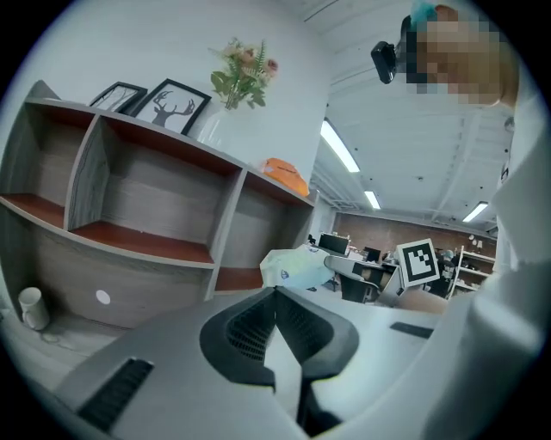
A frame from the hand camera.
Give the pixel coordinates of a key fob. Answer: No key fob visible
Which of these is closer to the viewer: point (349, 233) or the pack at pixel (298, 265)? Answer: The pack at pixel (298, 265)
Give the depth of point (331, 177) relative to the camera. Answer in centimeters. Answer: 332.7 cm
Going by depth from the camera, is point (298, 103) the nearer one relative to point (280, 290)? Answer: No
